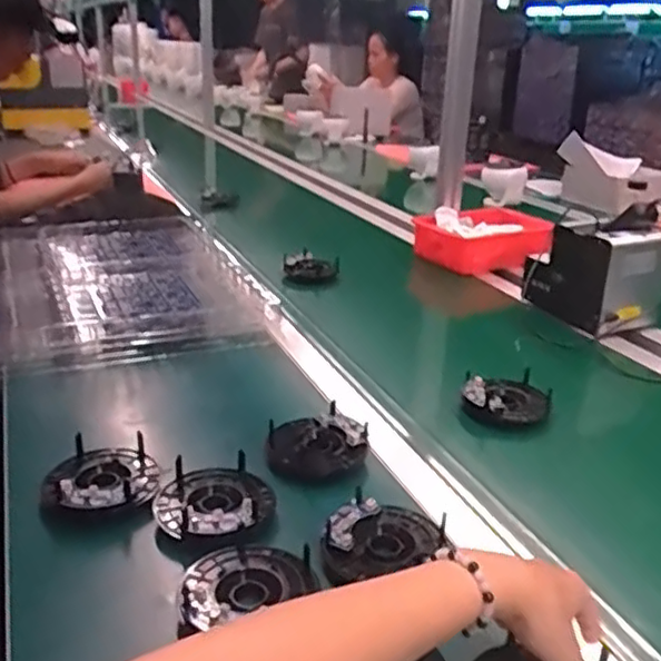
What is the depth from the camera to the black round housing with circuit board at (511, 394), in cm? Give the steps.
Edge pixels: (461, 402), (551, 396)
Actual size across the line of sight ~ 10.7 cm
Size in pixels = sqrt((551 - 461)**2 + (402 - 396)**2) = 90 px
Focal length ~ 710 px
Distance from the camera = focal length * actual size / size in pixels = 710 * 10.7 / 90 = 84.4 cm
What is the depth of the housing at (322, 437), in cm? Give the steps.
Edge pixels: (265, 442), (369, 442)
Actual size across the line of sight ~ 10.4 cm
Size in pixels = 369 - 265 = 104 px
Distance from the camera = focal length * actual size / size in pixels = 710 * 10.4 / 104 = 71.0 cm
